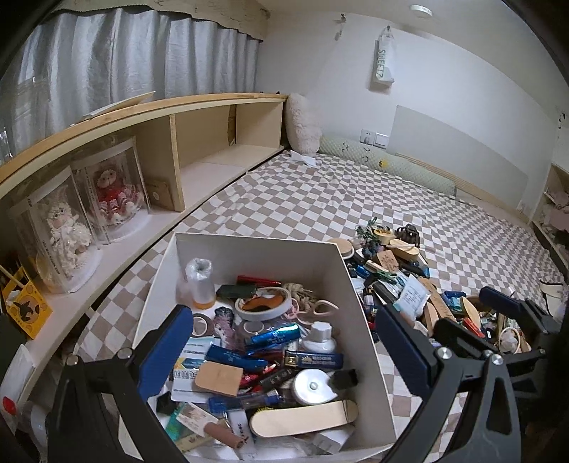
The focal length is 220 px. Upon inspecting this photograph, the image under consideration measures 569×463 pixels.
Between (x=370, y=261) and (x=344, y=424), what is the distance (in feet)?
1.195

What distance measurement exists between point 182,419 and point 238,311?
0.583 feet

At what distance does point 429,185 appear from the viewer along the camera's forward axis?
0.995m

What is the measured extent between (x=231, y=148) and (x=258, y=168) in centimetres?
27.7

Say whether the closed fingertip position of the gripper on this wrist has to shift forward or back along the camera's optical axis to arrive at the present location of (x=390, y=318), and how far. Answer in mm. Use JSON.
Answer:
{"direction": "back", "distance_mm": 38}

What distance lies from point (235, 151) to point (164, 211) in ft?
1.911

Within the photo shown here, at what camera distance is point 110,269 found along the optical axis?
34.1cm

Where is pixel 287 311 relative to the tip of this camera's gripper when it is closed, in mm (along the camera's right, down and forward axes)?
(9, 67, 196)

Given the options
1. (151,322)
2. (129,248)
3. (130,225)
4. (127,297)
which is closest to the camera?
(151,322)

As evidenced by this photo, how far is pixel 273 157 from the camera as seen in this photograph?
979mm

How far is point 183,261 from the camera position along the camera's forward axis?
0.341 metres

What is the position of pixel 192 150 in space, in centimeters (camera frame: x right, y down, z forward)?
(-37.1, -39.1, 79.3)

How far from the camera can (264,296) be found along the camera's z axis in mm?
354

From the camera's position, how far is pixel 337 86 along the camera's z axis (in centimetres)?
100.4

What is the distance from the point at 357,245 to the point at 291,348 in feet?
1.226

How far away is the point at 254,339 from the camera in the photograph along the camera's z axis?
0.261m

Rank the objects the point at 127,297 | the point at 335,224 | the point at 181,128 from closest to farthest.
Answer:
the point at 127,297
the point at 335,224
the point at 181,128

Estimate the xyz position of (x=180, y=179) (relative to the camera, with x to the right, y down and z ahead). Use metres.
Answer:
(-0.243, -0.155, 0.464)

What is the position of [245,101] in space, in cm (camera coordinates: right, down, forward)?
(-12.0, -47.0, 60.2)

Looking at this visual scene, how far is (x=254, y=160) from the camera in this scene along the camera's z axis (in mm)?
863

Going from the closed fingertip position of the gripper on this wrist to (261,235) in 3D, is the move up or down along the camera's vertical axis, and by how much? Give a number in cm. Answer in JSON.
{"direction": "up", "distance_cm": 5.6}

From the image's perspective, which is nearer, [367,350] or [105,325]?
[367,350]

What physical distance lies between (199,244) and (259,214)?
29.1cm

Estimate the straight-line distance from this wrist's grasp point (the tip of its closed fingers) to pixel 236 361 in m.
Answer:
0.171

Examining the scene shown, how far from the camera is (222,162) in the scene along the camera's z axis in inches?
32.51

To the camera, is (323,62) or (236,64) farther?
(323,62)

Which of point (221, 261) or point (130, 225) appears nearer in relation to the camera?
point (221, 261)
